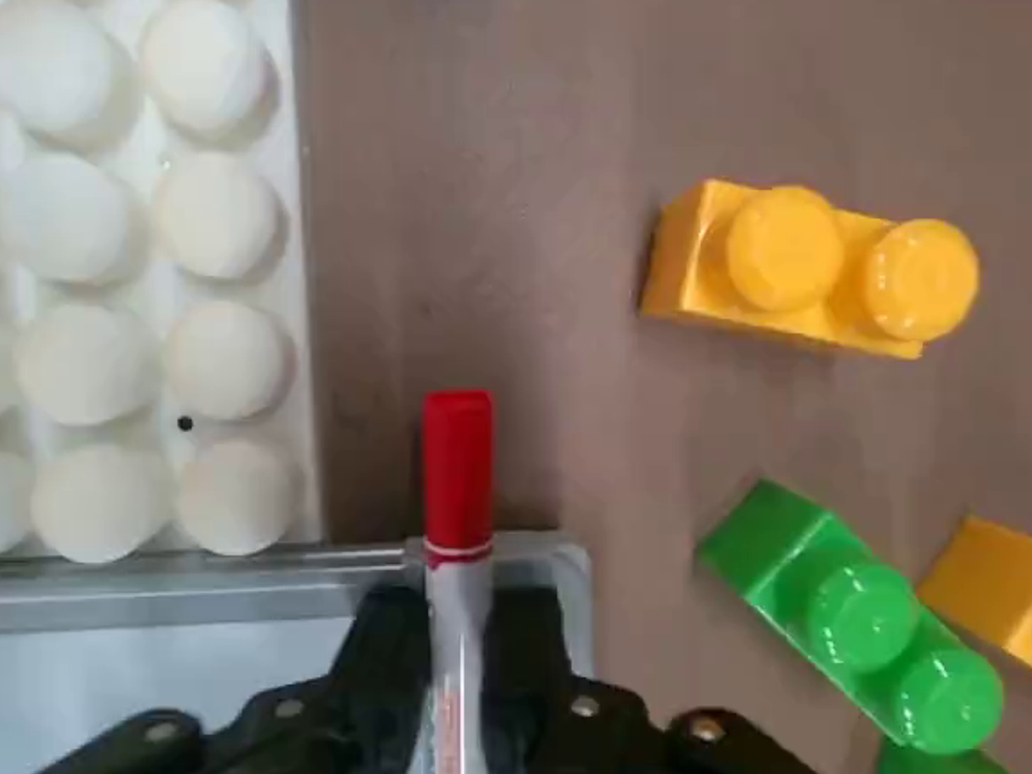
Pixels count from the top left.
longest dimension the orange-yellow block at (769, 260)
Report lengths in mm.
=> 74mm
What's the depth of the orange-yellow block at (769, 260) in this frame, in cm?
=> 14.4cm
